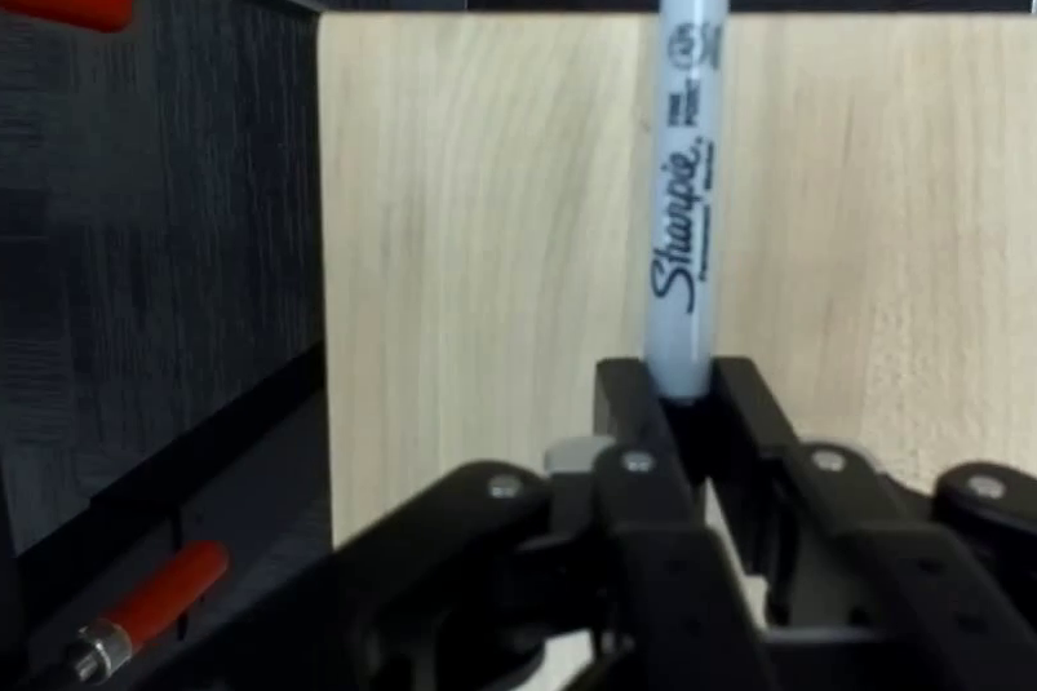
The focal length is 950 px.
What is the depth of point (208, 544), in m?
0.42
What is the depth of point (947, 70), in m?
0.17
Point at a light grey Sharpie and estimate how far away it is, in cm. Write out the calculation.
Pixel: (688, 155)
Endpoints: (653, 132), (720, 135)
Apparent size = √((720 - 653)² + (135 - 132)²) = 67 px
True size ≈ 1.1 cm
Depth = focal length × true size / apparent size = 950 × 1.1 / 67 = 15.6 cm
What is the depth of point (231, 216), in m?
1.12
